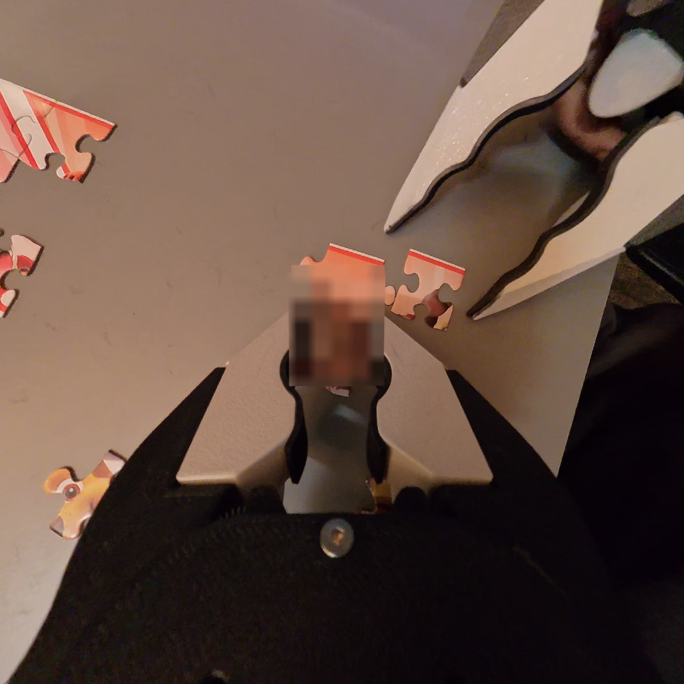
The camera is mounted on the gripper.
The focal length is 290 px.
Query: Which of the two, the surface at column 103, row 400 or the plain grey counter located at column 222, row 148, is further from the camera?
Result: plain grey counter located at column 222, row 148
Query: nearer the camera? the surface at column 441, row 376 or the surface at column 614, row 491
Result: surface at column 441, row 376
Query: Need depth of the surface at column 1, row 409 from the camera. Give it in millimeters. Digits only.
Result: 133
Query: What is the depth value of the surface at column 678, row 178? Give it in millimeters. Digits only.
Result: 99
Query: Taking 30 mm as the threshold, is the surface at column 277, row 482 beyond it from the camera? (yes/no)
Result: yes
